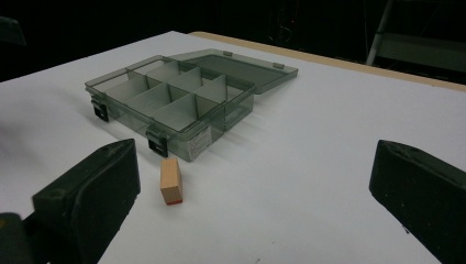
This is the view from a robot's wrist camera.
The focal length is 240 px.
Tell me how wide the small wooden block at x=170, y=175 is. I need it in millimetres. 17 mm.
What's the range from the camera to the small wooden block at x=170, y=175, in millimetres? 209 mm.
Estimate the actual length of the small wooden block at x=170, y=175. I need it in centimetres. 4.0 cm.
